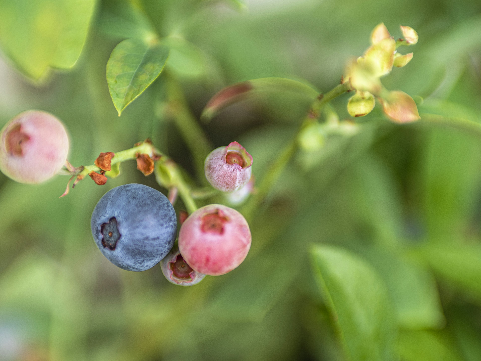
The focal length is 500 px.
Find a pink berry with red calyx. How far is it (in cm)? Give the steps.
Location: (215, 239)
Edge pixels: (183, 257), (246, 221)
Size in pixels = sqrt((246 - 183)^2 + (257 - 221)^2) = 73 px
Real size: about 1.2 cm
Depth = focal length * real size / size in pixels = 500 * 1.2 / 73 = 8.2 cm
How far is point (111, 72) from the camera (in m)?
0.09
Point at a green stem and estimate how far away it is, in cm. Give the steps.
Location: (289, 152)
Edge pixels: (245, 215), (346, 82)
Size in pixels = sqrt((346 - 245)^2 + (215 - 82)^2) = 167 px
Real size: about 3.5 cm
Depth = focal length * real size / size in pixels = 500 * 3.5 / 167 = 10.5 cm
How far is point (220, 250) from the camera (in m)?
0.08
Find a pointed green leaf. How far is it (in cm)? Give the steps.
Location: (133, 69)
Edge pixels: (112, 101), (156, 39)
Size in pixels = sqrt((156 - 112)^2 + (101 - 39)^2) = 76 px
Real size: about 1.3 cm
Depth = focal length * real size / size in pixels = 500 * 1.3 / 76 = 8.6 cm
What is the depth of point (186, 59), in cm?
11.4
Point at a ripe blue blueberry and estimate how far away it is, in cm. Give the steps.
Location: (133, 226)
Edge pixels: (111, 189), (157, 263)
Size in pixels = sqrt((157 - 111)^2 + (263 - 189)^2) = 87 px
Real size: about 1.4 cm
Depth = focal length * real size / size in pixels = 500 * 1.4 / 87 = 8.0 cm
